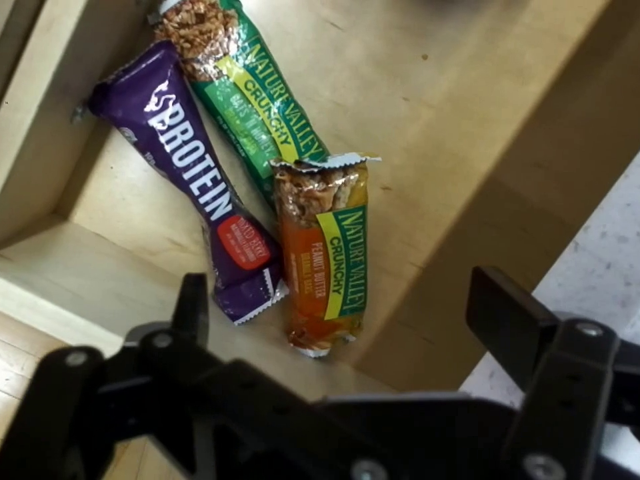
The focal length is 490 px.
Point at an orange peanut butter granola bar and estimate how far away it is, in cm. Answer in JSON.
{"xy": [320, 266], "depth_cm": 24.3}
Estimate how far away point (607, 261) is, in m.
0.142
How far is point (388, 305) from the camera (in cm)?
29.0
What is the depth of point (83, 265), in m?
0.234
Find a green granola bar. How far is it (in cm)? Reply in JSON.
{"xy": [261, 107], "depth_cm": 23.4}
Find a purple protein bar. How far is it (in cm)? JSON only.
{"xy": [184, 147], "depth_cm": 23.0}
